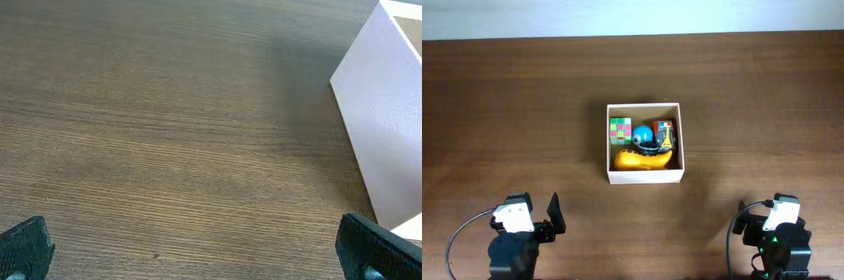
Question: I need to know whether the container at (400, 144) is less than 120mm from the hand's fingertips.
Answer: no

